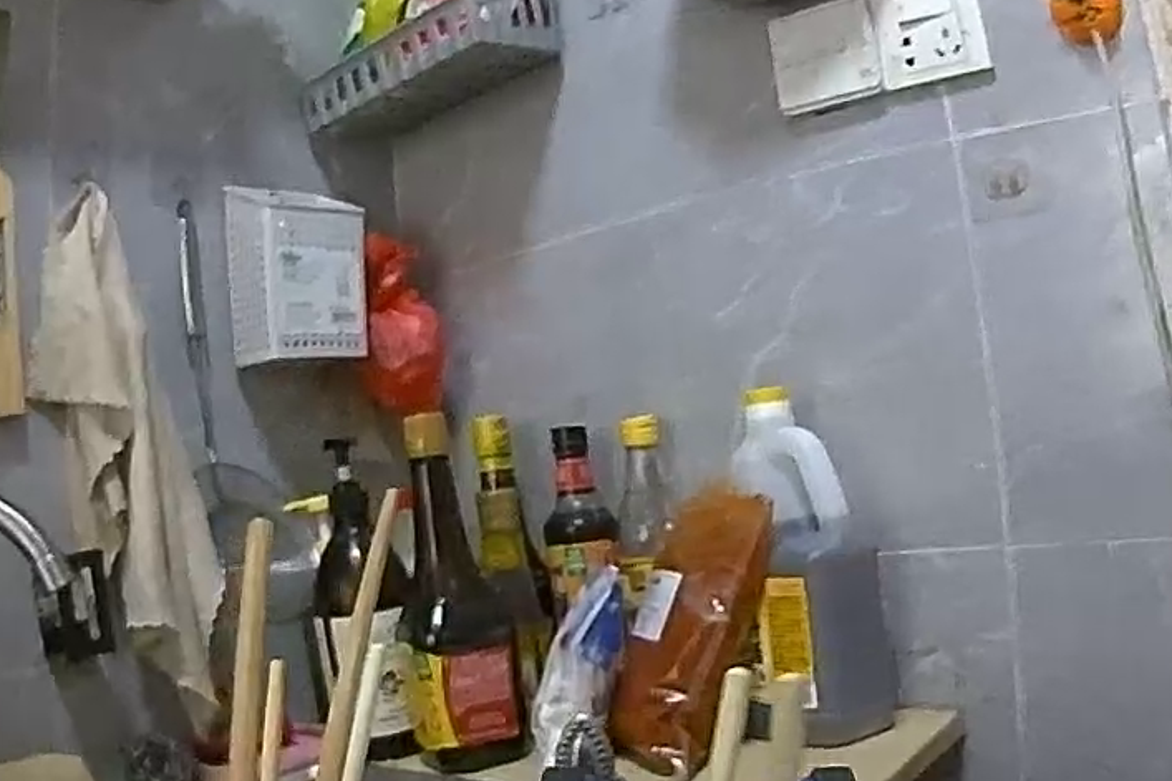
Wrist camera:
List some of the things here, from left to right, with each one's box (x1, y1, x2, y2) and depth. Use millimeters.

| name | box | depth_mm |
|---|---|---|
| beige cloth | [27, 182, 222, 725] | 699 |
| white plastic basket | [224, 186, 368, 368] | 819 |
| red plastic bag | [361, 232, 446, 416] | 904 |
| clear plastic bag | [534, 567, 627, 764] | 715 |
| brown plastic package | [612, 486, 772, 779] | 703 |
| white plastic jug | [731, 386, 900, 746] | 688 |

